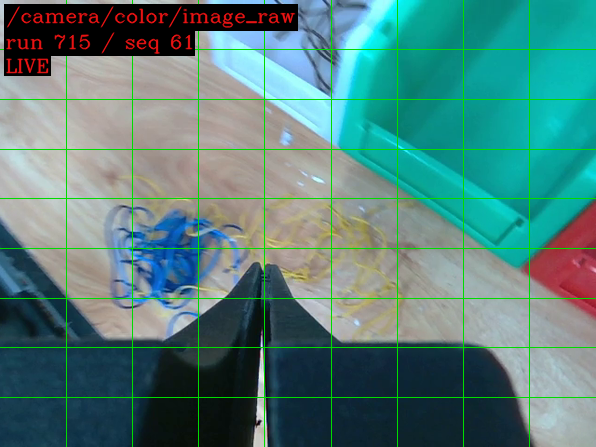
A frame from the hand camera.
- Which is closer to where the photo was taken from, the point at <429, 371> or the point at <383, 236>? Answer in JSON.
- {"estimate": "point at <429, 371>"}
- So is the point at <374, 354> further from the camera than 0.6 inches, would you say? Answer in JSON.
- {"estimate": true}
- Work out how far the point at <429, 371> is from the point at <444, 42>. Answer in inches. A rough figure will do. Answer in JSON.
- {"estimate_in": 10}
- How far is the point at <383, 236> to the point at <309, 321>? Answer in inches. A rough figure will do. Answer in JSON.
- {"estimate_in": 7}
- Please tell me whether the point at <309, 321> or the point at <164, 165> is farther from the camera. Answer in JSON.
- {"estimate": "point at <164, 165>"}
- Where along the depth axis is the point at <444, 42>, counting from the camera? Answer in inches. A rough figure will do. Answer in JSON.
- {"estimate_in": 10}
